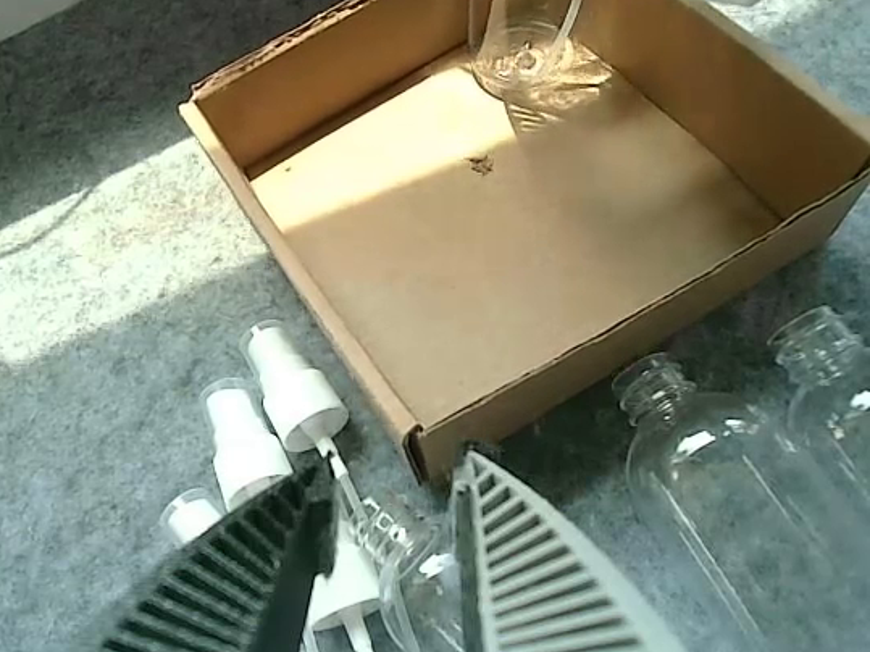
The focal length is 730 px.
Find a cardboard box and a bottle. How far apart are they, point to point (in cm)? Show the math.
Cardboard box: at (485, 252), depth ≈ 25.1 cm
Bottle: at (738, 502), depth ≈ 20.2 cm
Offset in the image plane ≈ 9.8 cm
Depth offset = 25.1 - 20.2 = 4.9 cm
Distance = √(offset in the image plane² + depth offset²) = √(9.8² + 4.9²) = 11.0 cm
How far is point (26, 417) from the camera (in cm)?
26.5
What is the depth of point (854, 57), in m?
0.252
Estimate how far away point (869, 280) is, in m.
0.220
